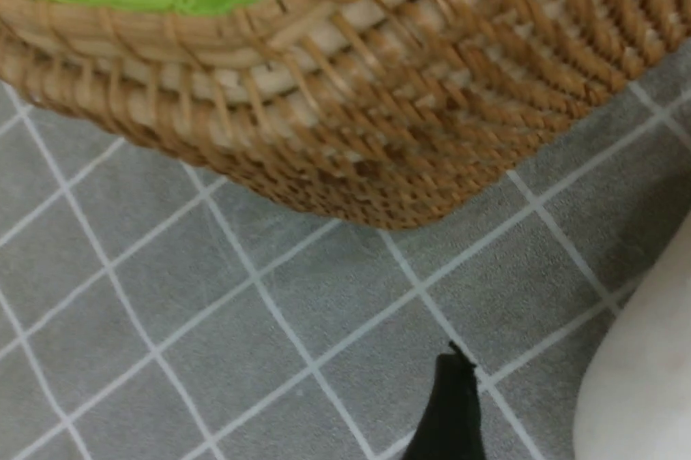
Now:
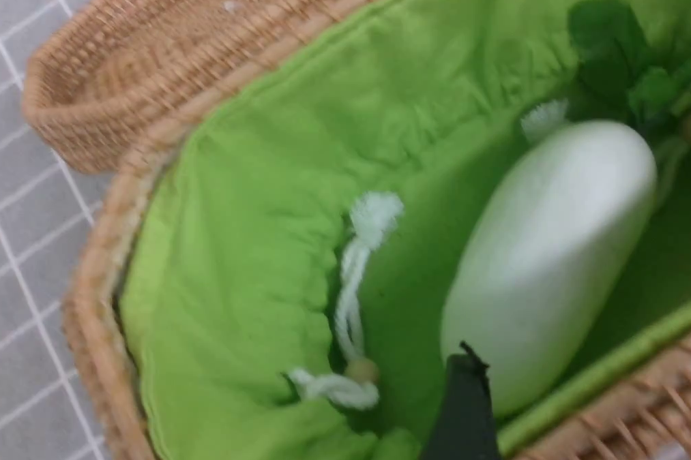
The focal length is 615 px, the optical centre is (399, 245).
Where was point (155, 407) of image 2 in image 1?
out of view
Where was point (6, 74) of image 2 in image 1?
out of view
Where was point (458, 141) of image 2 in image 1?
out of view
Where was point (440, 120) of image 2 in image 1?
out of view
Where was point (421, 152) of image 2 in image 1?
out of view
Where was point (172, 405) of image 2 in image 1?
out of view
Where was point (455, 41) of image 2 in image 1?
out of view
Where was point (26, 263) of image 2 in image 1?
out of view
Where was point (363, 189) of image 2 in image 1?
out of view
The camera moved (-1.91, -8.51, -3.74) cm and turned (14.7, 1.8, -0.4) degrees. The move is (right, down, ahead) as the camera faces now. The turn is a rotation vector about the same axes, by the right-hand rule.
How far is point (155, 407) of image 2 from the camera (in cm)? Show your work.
In image 1: out of view, so can't triangulate
Depth ~ 16.3 cm
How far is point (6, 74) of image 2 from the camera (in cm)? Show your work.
In image 1: out of view, so can't triangulate
Depth ~ 38.5 cm
